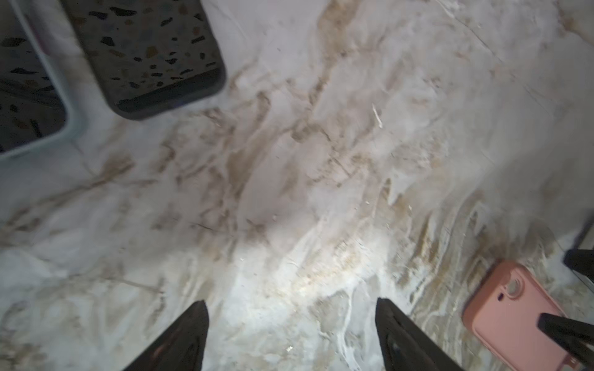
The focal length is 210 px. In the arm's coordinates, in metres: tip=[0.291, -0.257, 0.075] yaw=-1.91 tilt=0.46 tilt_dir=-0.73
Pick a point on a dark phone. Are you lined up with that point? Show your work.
Dark phone: pixel (144, 54)
Where the gripper would land: (274, 262)
Offset right in the picture ≈ -0.079 m
Offset up in the picture ≈ 0.129 m
Picture right, in the arm's axes = (cos(yaw), sin(yaw)) = (cos(-1.91), sin(-1.91)) = (-0.333, -0.943)
Picture up, in the arm's axes = (-sin(yaw), cos(yaw)) = (0.943, -0.333)
Move = offset right × picture right + offset up × picture up = -0.079 × (-0.333, -0.943) + 0.129 × (0.943, -0.333) = (0.148, 0.032) m
Goal = tip + move = (0.291, -0.257) + (0.148, 0.032) = (0.439, -0.225) m
Length of the move = √(0.148² + 0.032²) = 0.151 m
Lined up (within 0.02 m)? 0.151 ≥ 0.02, so no
